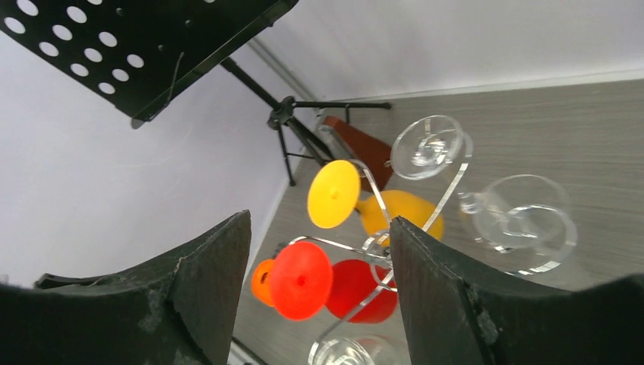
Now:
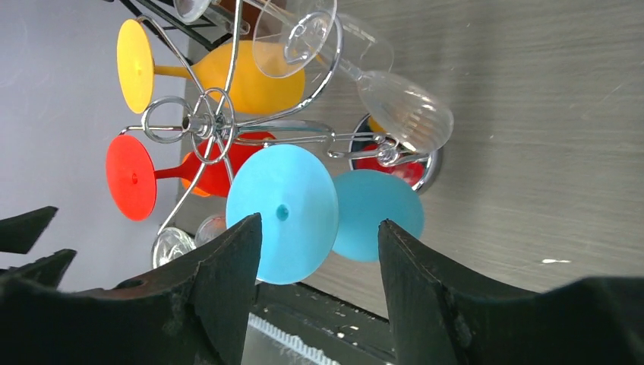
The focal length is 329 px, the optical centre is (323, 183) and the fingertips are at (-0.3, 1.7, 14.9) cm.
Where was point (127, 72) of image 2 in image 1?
[318, 194]
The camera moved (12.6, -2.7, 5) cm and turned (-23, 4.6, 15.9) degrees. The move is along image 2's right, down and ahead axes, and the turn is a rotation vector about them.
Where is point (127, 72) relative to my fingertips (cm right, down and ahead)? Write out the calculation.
Match in image 1: (318, 194)
Lens distortion: small
Without the rotation = (318, 194) rotated by (23, -4.6, -15.9) degrees = (274, 63)
Parallax in x = 274 - 127 = 147 px
Pixels from centre = 274 - 323 = -49 px
Depth = (focal length × move right - pixels from centre × move ahead) / parallax = (329 × 12.6 - (-49) × 5) / 147 = (4145.4 - (-245)) / 147 = 4390.4 / 147 = 29.9 cm
Right of the camera ≈ -18.1 cm
Down from the camera ≈ -10.2 cm
Offset = (right, down, depth) - fingertips = (-18.1, -10.2, 29.9) - (-0.3, 1.7, 14.9) = (-17.8, -11.9, 15.0) cm
Between the fingers? no
